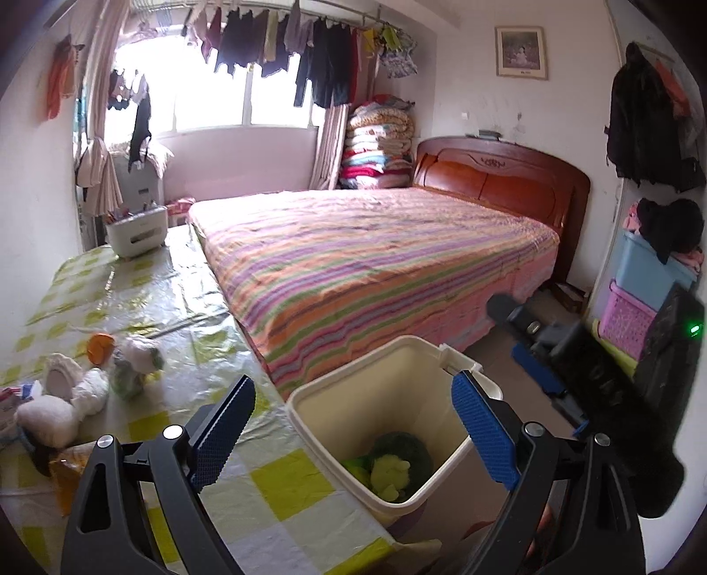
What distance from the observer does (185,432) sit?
6.7cm

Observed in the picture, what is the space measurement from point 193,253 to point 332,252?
0.38 metres

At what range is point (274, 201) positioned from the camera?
1.25 metres

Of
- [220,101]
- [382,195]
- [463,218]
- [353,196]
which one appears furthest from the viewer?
[220,101]

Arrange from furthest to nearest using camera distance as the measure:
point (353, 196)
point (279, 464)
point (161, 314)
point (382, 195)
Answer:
point (382, 195) > point (353, 196) > point (161, 314) > point (279, 464)

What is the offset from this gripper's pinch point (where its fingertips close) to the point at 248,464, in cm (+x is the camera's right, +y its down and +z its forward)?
(-9.3, 11.2, 6.8)

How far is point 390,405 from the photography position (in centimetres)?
38.2

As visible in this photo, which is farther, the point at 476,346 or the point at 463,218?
the point at 463,218

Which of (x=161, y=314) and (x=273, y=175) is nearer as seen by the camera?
(x=161, y=314)

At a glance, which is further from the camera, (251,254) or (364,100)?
(364,100)

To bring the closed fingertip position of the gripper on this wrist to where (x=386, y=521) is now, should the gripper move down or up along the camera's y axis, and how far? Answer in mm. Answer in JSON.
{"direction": "down", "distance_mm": 154}

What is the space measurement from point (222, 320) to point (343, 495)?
0.31 meters

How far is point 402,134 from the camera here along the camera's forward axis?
2405 millimetres

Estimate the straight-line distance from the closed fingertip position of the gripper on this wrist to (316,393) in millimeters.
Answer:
175

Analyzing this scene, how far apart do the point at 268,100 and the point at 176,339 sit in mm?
2933

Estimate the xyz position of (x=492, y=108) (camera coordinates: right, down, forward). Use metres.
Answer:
(1.198, -1.652, 1.671)

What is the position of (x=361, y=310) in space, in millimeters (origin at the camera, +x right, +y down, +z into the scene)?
(16, 18, 514)

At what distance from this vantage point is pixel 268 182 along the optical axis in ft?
8.63

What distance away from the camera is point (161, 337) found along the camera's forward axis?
1.103ft

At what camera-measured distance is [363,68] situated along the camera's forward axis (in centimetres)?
233.5

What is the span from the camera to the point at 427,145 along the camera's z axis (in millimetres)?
2303

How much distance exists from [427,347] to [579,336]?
0.29 m

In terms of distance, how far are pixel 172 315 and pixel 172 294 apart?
0.08m

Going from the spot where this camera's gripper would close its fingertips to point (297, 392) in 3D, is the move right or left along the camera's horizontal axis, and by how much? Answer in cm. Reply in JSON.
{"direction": "left", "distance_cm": 5.8}

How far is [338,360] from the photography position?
0.49 meters

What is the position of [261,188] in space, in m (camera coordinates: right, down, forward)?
(-0.980, -1.202, 2.612)

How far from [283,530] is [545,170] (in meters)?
2.30
